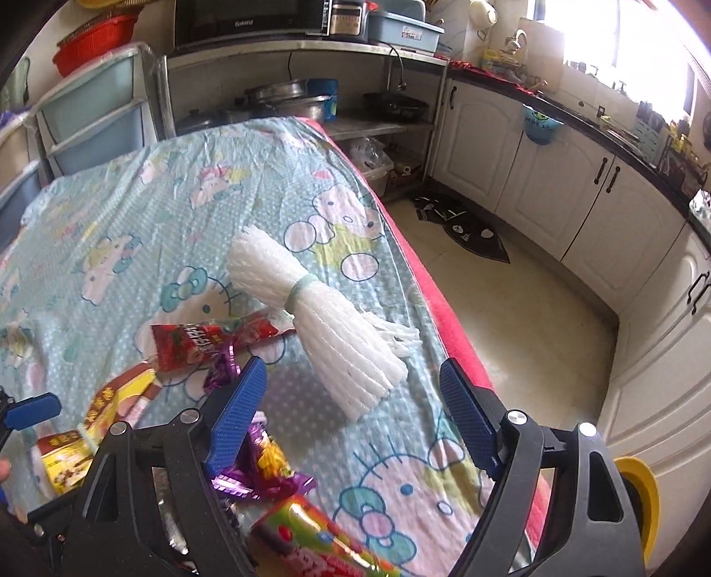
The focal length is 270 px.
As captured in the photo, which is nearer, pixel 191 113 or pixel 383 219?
pixel 383 219

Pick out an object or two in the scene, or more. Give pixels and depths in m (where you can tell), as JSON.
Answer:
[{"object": "yellow-rimmed bin", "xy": [640, 488]}, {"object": "red sachet", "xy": [196, 340], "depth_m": 0.138}]

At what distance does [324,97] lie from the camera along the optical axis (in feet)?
2.34

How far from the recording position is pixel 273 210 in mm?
247

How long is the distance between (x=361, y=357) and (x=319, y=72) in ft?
4.42

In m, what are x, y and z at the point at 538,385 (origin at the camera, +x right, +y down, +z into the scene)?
(0.631, 0.317, 0.733)

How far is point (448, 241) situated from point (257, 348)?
1.15 meters

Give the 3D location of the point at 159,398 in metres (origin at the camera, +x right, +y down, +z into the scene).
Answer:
(-0.121, 0.067, 0.129)

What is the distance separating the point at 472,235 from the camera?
1.19 meters

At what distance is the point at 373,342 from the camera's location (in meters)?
0.13

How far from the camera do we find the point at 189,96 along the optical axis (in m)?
0.71

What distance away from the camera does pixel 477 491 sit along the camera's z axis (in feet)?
0.35

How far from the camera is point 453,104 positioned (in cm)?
101.7

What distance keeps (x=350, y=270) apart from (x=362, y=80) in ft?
4.62

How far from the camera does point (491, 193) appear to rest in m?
1.15

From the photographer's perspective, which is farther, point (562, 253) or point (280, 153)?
point (562, 253)

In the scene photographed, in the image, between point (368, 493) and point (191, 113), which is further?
point (191, 113)

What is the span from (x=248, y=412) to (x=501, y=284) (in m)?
1.14
